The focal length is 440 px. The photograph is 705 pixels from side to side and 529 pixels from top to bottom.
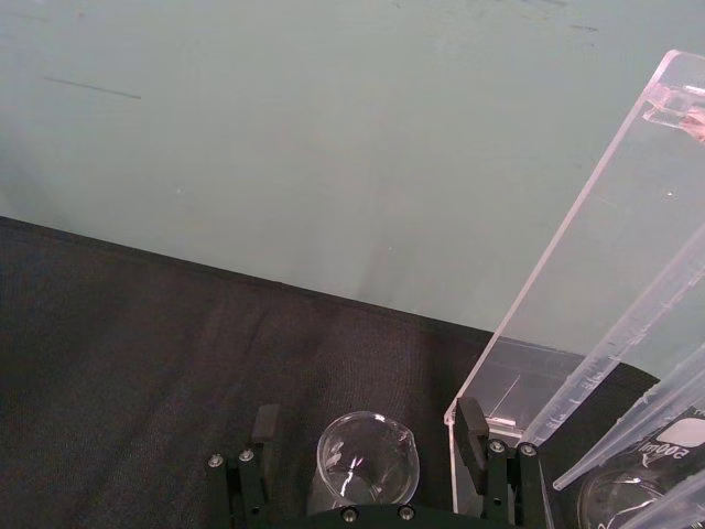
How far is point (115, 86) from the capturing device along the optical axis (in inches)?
19.56

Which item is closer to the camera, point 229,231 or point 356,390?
point 356,390

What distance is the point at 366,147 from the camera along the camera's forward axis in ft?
1.639

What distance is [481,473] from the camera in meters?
0.127

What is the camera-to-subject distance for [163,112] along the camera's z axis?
51.0 centimetres

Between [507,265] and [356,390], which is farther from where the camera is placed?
[507,265]

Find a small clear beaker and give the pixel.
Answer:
[368, 459]

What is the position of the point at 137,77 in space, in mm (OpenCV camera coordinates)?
(-241, -212, 486)

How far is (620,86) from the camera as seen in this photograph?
413 millimetres

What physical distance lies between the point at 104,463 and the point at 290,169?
1.333 feet

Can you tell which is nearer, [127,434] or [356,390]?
[127,434]

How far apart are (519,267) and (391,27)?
1.114 feet

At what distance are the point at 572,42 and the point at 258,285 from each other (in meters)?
0.361

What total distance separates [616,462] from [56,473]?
26.6 cm

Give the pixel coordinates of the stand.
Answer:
(584,330)

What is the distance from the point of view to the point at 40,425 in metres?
0.192

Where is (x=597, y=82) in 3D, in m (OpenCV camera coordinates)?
(0.237, -0.177, 0.413)

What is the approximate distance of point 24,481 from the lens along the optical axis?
6.91 inches

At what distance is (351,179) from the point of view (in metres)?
0.531
